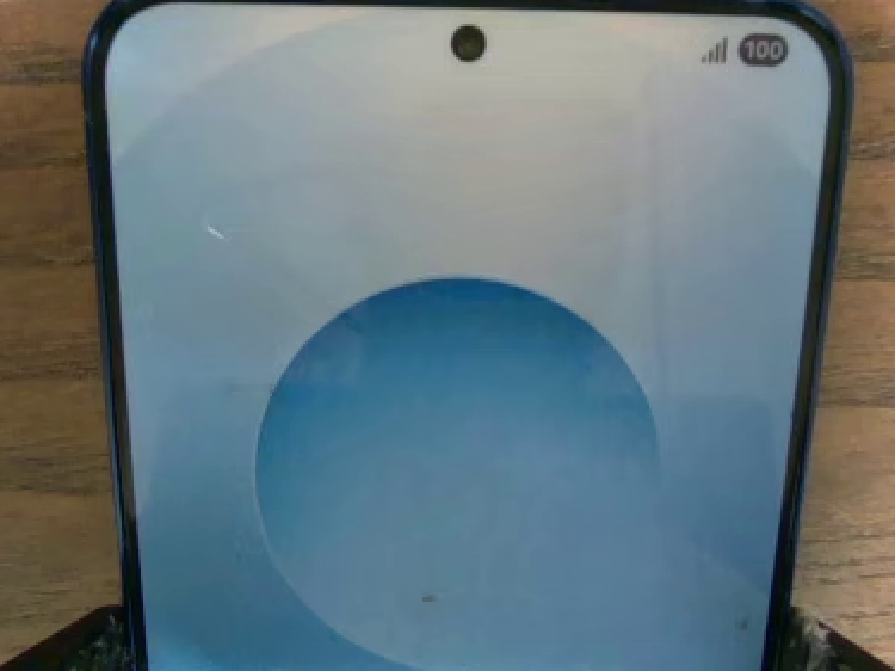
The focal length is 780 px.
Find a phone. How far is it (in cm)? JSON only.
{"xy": [468, 194], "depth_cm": 7.5}
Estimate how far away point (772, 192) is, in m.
0.076
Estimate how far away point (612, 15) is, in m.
0.072
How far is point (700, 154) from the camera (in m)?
0.075
